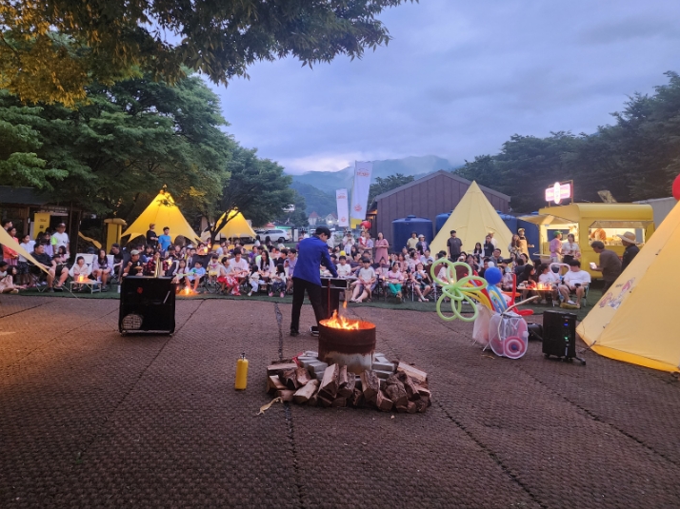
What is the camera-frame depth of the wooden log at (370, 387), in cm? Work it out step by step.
Edge pixels: (369, 370), (372, 400)
Physical span parallel to the image plane ≈ 30.8 cm
Span in pixels = √((372 - 369)² + (400 - 370)²) = 30 px
Focal length ≈ 440 px
Distance from the camera = focal length · physical span / span in pixels = 440 · 30.8 / 30 = 451.7 cm
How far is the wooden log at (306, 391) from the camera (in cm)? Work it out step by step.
Edge pixels: (294, 402), (319, 381)
Physical span parallel to the image plane ≈ 32.4 cm
Span in pixels = √((319 - 294)² + (402 - 381)²) = 33 px
Distance from the camera = focal length · physical span / span in pixels = 440 · 32.4 / 33 = 432.0 cm
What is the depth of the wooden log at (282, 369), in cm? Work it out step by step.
Edge pixels: (266, 370), (298, 366)
Physical span parallel to the image plane ≈ 37.7 cm
Span in pixels = √((298 - 266)² + (370 - 366)²) = 32 px
Distance from the camera = focal length · physical span / span in pixels = 440 · 37.7 / 32 = 518.4 cm
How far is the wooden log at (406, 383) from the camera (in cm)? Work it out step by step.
Edge pixels: (397, 370), (416, 400)
Physical span parallel to the image plane ≈ 35.0 cm
Span in pixels = √((416 - 397)² + (400 - 370)²) = 36 px
Distance from the camera = focal length · physical span / span in pixels = 440 · 35.0 / 36 = 427.8 cm
